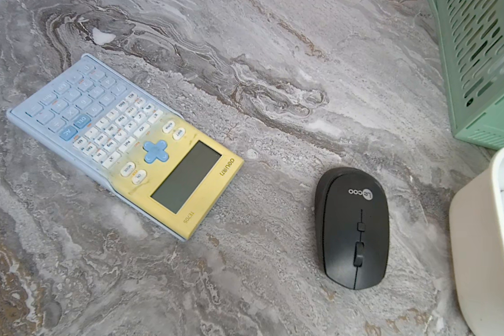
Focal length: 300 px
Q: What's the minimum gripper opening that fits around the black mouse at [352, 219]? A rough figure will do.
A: 6 cm
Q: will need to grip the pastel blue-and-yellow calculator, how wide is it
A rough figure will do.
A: 8 cm
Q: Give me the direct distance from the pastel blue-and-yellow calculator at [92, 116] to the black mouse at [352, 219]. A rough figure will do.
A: 21 cm
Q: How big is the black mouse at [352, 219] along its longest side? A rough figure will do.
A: 9 cm
